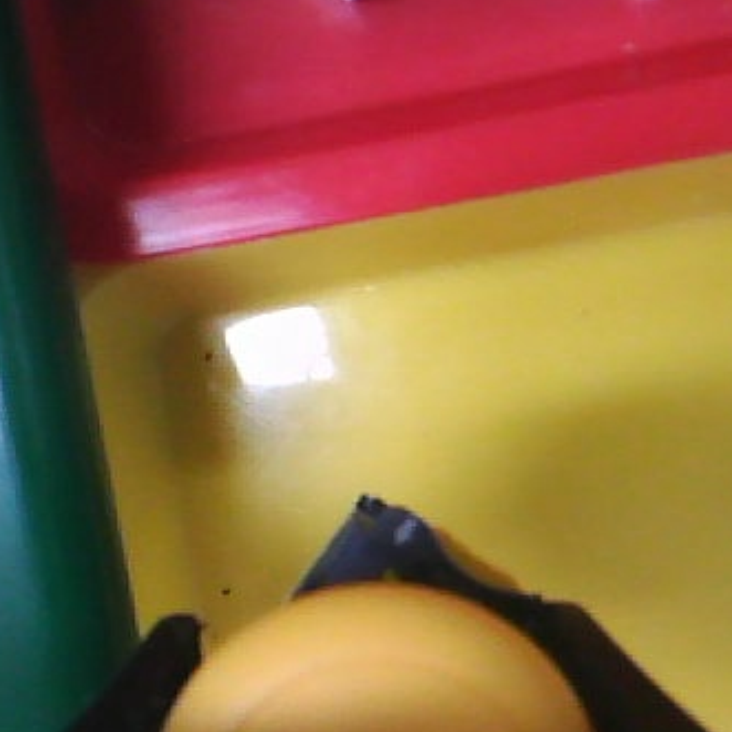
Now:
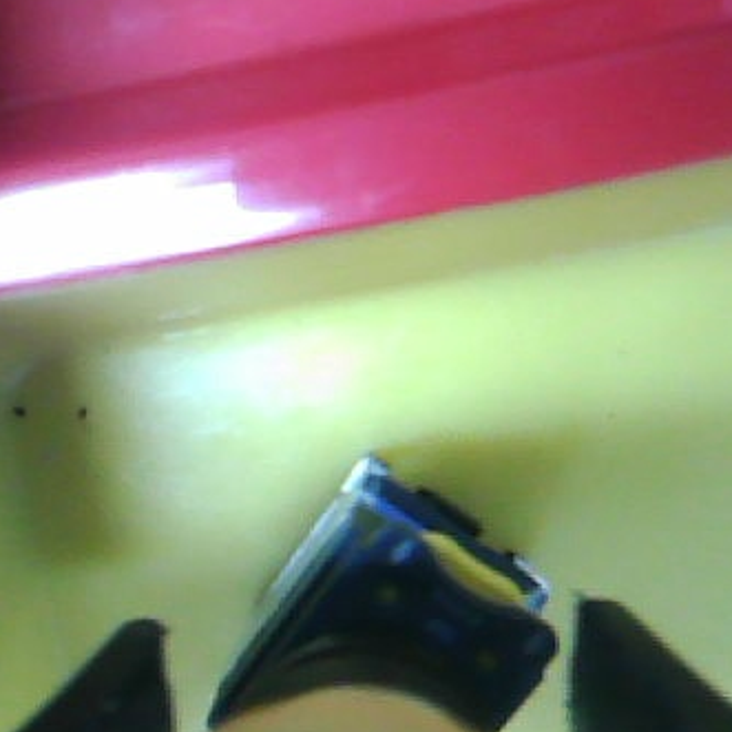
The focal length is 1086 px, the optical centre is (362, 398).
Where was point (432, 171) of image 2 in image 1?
[455, 174]
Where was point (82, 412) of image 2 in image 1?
[208, 357]
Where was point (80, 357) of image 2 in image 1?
[209, 314]
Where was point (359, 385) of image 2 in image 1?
[401, 340]
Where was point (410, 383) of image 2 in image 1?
[437, 338]
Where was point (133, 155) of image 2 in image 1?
[266, 165]
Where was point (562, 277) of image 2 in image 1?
[542, 264]
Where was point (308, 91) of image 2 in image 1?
[375, 129]
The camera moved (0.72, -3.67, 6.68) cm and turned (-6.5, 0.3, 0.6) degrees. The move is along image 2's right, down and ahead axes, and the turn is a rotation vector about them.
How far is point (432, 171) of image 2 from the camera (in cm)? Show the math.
In image 1: (455, 174)
Lens distortion: small
Corrected for the turn = (455, 174) rotated by (6.5, -0.3, -0.6) degrees = (449, 41)
Parallax in y = 41 - 171 = -130 px
Pixels from centre = 41 - 398 = -357 px
Depth = (focal length · move down - pixels from centre · move ahead) / parallax = (1086 · (-3.67) - (-357) · 6.68) / (-130) = (-3985.62 - (-2384.76)) / (-130) = -1600.86 / (-130) = 12.3 cm
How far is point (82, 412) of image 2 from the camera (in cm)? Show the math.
In image 1: (208, 357)
Lens distortion: small
Corrected for the turn = (208, 357) rotated by (6.5, -0.3, -0.6) degrees = (199, 234)
Parallax in y = 234 - 412 = -178 px
Pixels from centre = 234 - 398 = -164 px
Depth = (focal length · move down - pixels from centre · move ahead) / parallax = (1086 · (-3.67) - (-164) · 6.68) / (-178) = (-3985.62 - (-1095.52)) / (-178) = -2890.1 / (-178) = 16.2 cm
